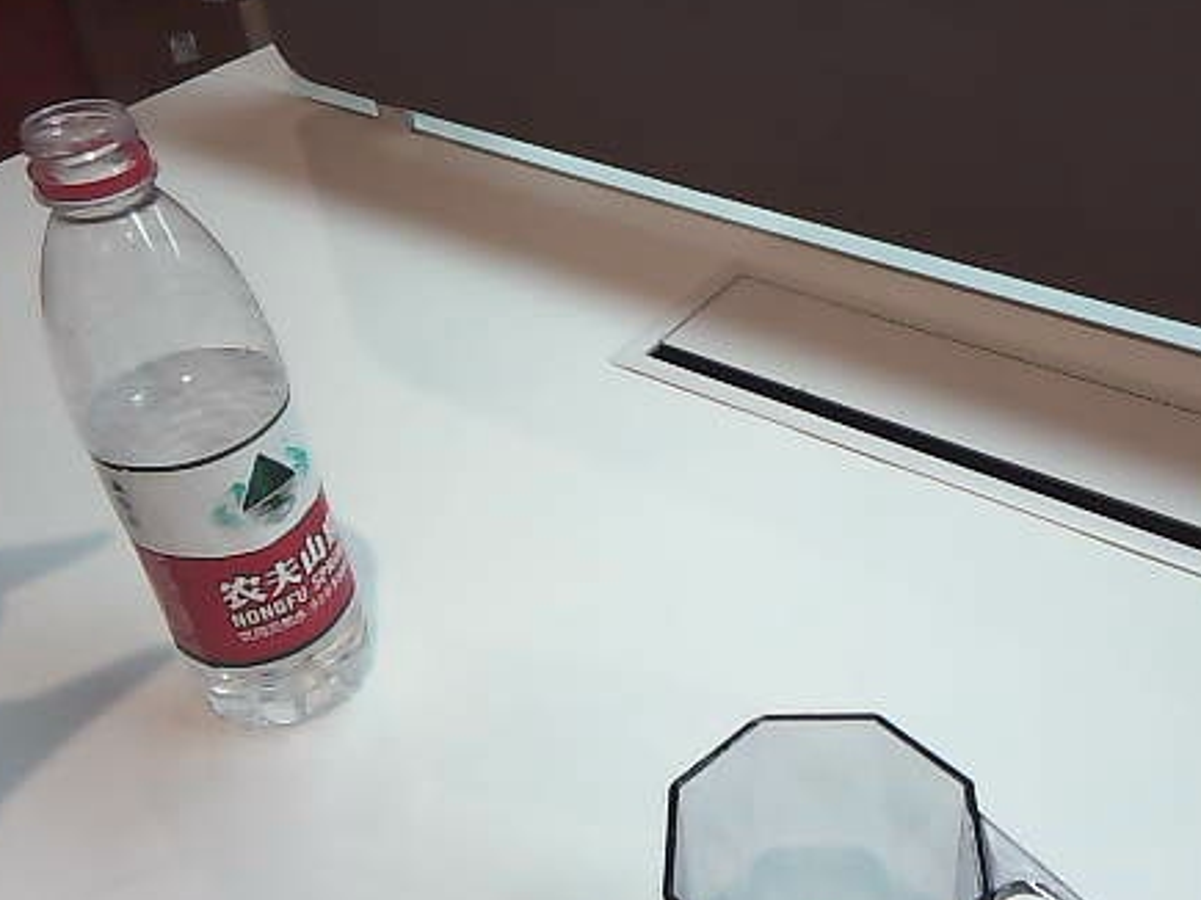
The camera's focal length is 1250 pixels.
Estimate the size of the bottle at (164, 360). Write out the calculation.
Real span ≈ 22.4 cm
Edges: (49, 108), (324, 708)
Apparent span = √((324 − 49)² + (708 − 108)²) = 660 px
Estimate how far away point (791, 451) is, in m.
0.589
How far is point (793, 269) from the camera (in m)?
0.717
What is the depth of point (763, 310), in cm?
68.4
